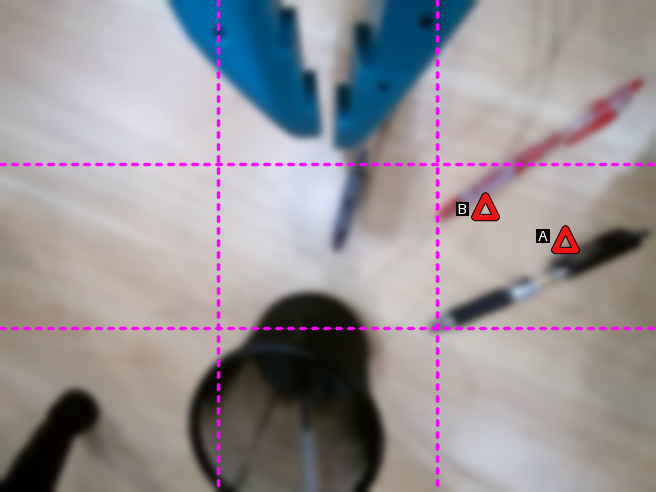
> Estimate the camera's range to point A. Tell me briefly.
Approximately 19.8 cm.
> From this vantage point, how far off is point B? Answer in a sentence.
The depth is 19.8 cm.
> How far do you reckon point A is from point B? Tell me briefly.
Close to 4.8 cm.
